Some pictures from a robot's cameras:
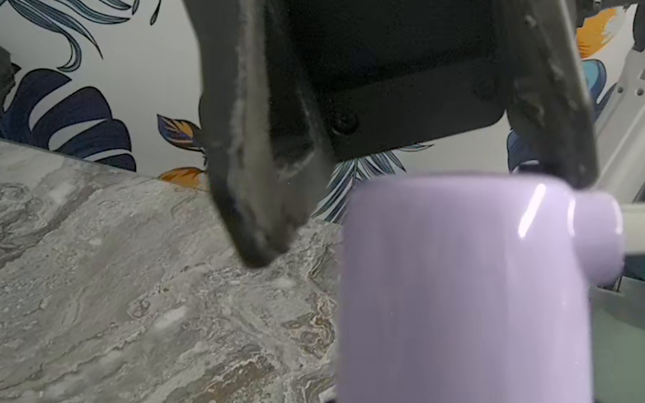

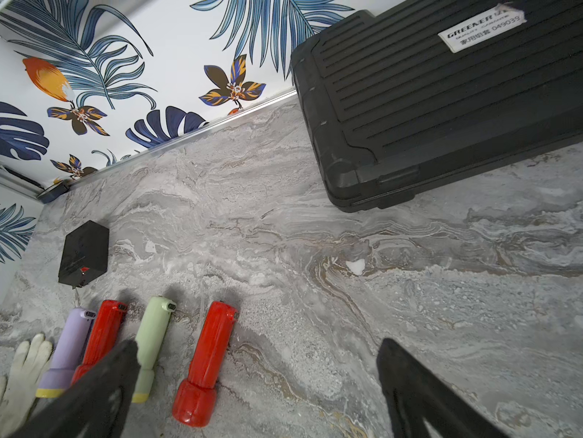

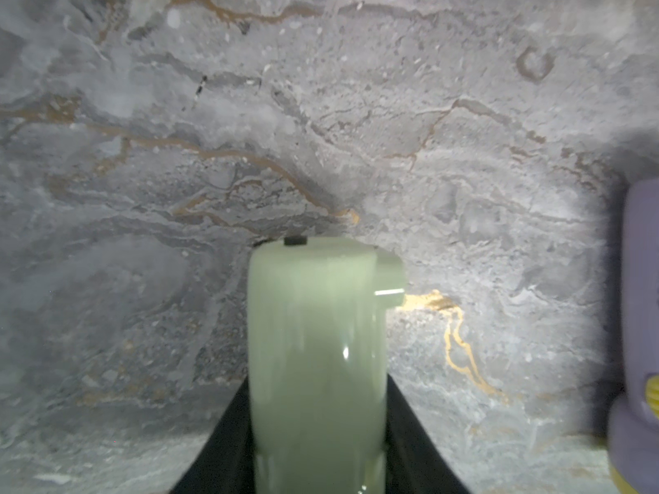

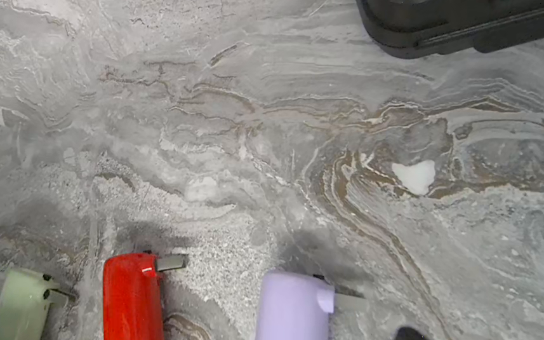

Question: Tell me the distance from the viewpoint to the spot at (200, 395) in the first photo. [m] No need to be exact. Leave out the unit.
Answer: 0.48

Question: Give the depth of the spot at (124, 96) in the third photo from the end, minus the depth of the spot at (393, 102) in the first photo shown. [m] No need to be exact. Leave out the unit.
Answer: 0.32

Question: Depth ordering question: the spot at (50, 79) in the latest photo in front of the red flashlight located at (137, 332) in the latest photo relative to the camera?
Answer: No.

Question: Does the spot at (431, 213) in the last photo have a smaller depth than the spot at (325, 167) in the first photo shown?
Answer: No.

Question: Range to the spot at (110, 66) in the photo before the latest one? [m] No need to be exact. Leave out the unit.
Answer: 0.08

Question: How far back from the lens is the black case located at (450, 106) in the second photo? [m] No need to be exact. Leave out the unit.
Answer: 0.27

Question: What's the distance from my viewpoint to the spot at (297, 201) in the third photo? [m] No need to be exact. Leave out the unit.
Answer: 0.10

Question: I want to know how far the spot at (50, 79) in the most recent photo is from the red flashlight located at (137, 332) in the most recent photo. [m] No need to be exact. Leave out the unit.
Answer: 0.22

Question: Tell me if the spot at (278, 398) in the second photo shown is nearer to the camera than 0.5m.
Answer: Yes.

